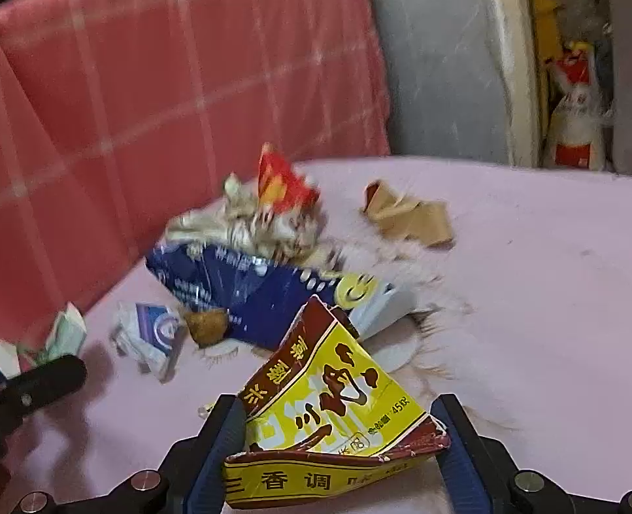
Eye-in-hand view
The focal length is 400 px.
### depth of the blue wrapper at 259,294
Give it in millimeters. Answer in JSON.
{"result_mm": 196}

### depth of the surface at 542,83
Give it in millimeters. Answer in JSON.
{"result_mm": 1242}

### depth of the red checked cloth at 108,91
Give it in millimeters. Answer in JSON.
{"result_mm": 263}

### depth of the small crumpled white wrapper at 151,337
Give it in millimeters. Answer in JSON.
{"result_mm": 180}

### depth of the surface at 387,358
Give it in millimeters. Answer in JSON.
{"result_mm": 154}

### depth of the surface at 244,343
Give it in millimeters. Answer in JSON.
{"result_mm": 189}

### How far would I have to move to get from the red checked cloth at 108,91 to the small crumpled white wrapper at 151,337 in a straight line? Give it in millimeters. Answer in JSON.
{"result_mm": 203}

